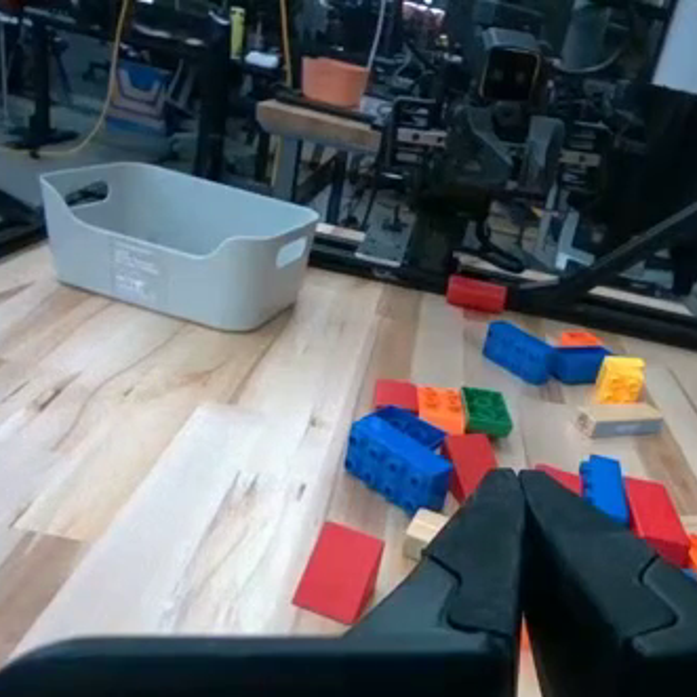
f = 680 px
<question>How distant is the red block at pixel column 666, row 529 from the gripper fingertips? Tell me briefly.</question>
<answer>About 0.250 metres straight-line.</answer>
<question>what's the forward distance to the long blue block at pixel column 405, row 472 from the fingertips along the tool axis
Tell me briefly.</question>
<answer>Something like 0.195 metres.</answer>
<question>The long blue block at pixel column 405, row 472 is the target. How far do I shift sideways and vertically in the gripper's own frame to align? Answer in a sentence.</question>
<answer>The gripper should go 0.033 metres left and 0.095 metres down.</answer>
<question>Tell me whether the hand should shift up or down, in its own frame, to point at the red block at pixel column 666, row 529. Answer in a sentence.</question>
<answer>In the gripper's frame, the vertical direction toward the red block at pixel column 666, row 529 is down.</answer>
